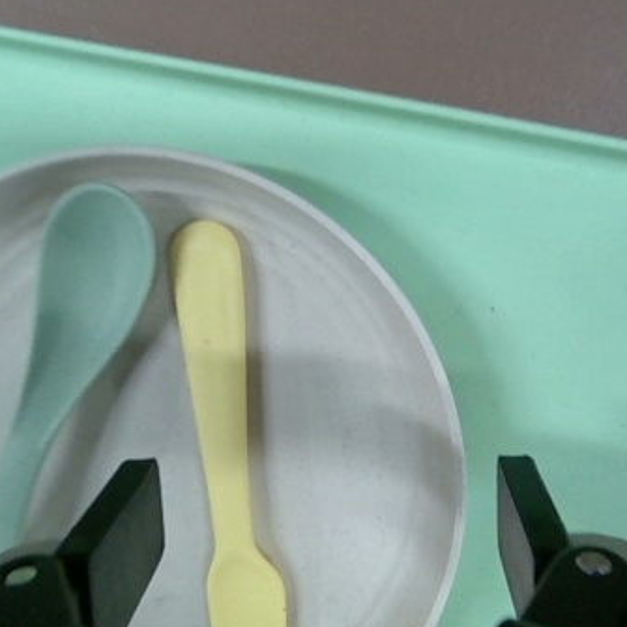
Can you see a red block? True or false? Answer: False.
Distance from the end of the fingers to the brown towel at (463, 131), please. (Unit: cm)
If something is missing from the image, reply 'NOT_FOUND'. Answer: NOT_FOUND
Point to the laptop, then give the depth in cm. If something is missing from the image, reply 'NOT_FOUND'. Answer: NOT_FOUND
